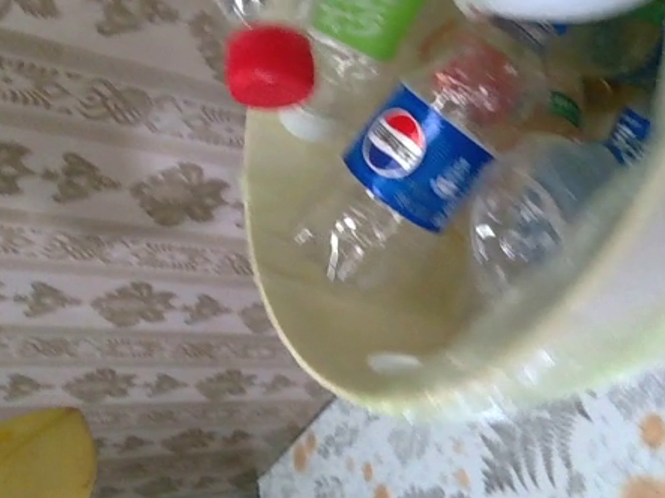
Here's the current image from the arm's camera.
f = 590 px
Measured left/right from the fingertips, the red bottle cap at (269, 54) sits 1.4 in left.
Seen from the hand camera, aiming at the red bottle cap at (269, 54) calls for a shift up.
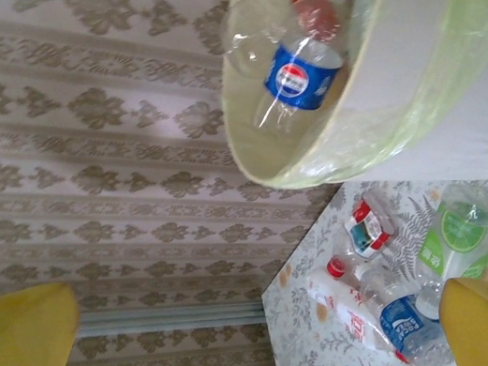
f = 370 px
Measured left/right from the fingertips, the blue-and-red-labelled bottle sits 1.6 in right.
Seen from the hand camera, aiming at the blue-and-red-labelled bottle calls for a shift up.
